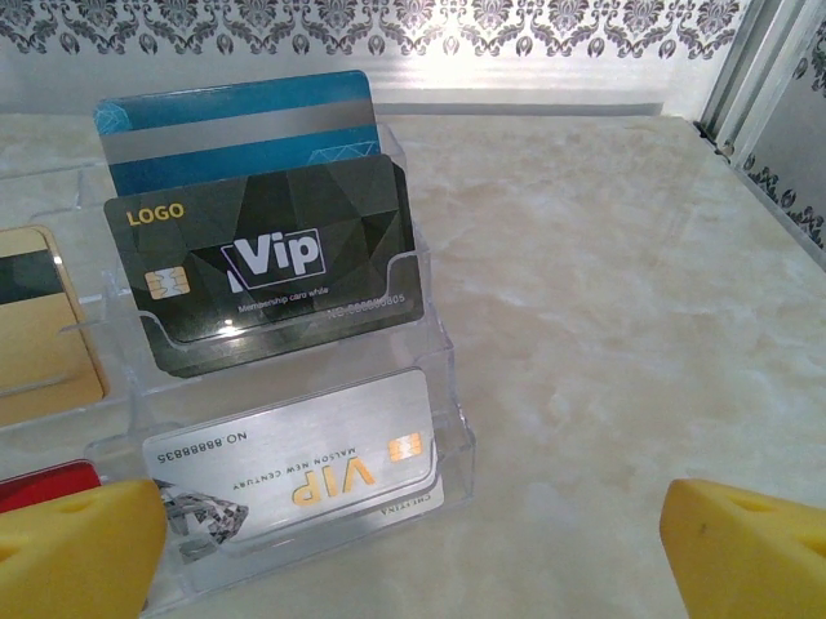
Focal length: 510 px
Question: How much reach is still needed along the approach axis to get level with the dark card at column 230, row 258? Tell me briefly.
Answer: Approximately 79 millimeters.

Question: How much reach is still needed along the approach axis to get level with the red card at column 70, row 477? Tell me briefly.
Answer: Approximately 37 millimeters.

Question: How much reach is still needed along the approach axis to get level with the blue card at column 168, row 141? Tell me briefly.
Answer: Approximately 94 millimeters.

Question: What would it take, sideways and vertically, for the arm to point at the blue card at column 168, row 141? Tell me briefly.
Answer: It needs 75 millimeters to the left and 53 millimeters up.

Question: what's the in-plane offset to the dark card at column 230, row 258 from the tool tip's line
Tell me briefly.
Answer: Approximately 56 millimeters to the left and 21 millimeters up.

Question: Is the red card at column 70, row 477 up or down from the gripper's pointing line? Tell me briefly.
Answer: Shift down.

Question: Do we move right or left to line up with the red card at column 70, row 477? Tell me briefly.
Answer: Left for the red card at column 70, row 477.

